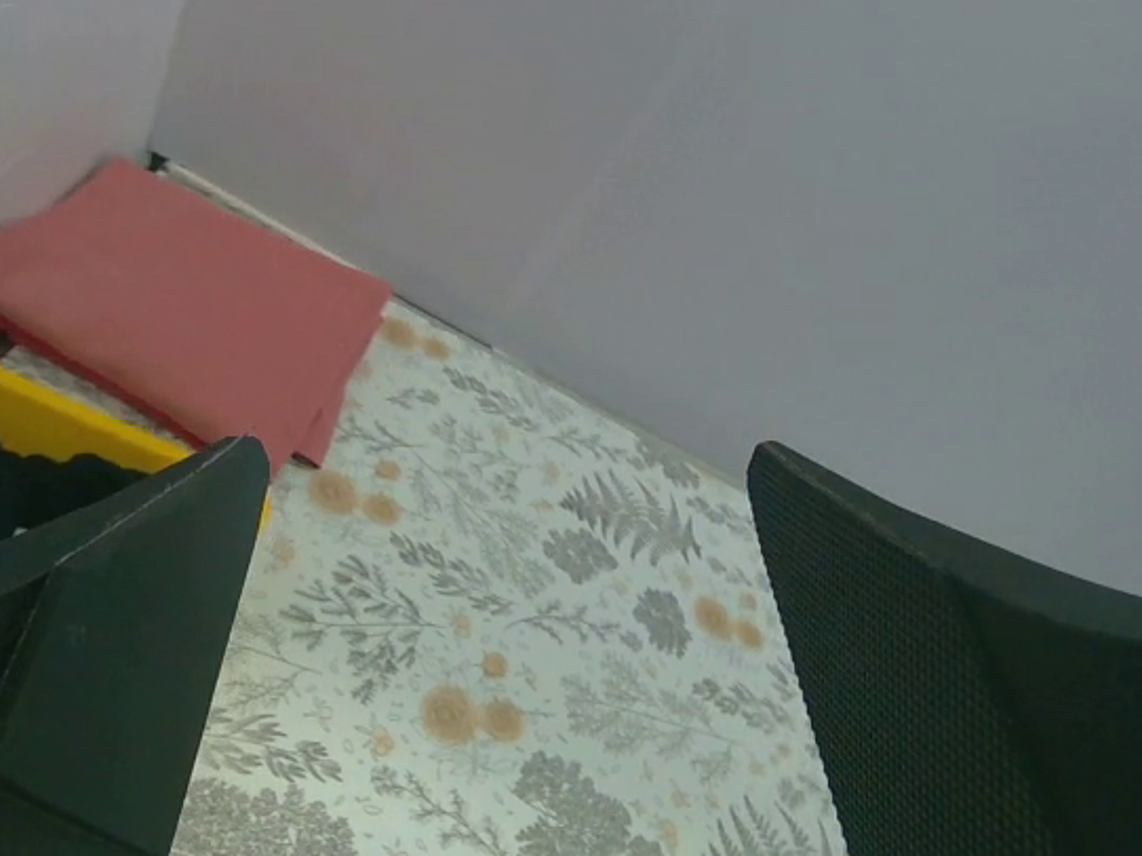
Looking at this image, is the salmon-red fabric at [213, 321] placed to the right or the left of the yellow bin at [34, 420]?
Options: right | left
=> right
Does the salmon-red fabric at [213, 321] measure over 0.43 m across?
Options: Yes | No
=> No
